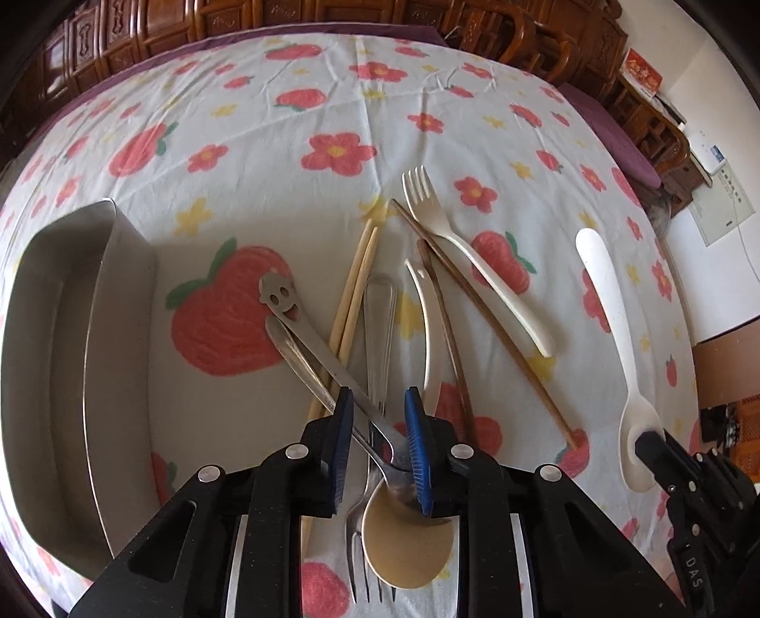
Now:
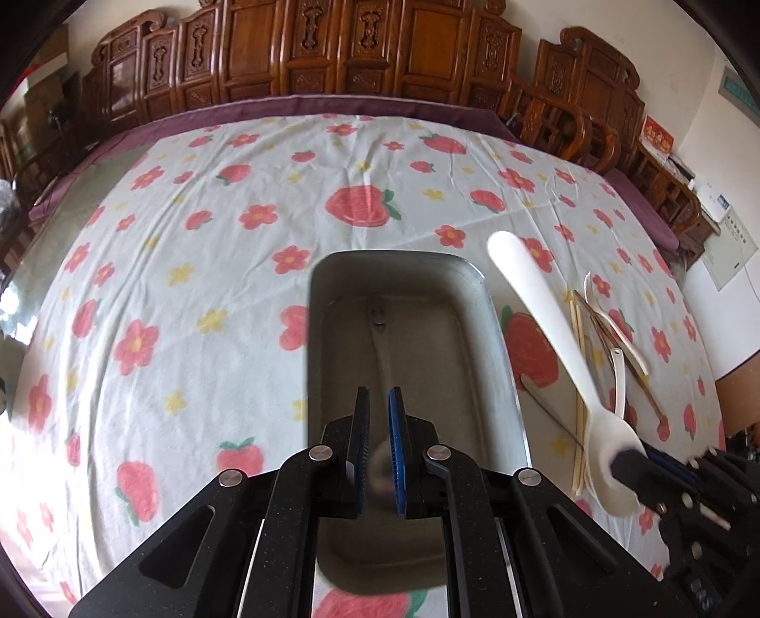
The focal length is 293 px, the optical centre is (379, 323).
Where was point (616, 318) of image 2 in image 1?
[490, 247]
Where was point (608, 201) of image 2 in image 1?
[545, 103]
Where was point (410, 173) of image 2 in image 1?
[215, 95]
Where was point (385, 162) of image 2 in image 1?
[197, 90]
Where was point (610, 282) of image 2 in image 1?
[499, 190]
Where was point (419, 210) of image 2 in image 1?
[190, 136]
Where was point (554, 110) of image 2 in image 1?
[493, 16]
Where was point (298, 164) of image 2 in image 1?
[120, 121]
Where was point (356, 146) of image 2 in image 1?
[183, 82]
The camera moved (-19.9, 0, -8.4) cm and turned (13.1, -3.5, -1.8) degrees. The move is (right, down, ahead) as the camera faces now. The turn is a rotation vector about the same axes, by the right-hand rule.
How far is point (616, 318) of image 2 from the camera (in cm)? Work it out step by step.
In image 1: (490, 247)
Lens distortion: too large to triangulate
Depth by eye ≈ 27.2 cm
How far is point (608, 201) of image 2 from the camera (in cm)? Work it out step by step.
In image 1: (545, 103)
Lens distortion: too large to triangulate
Depth by eye ≈ 44.6 cm
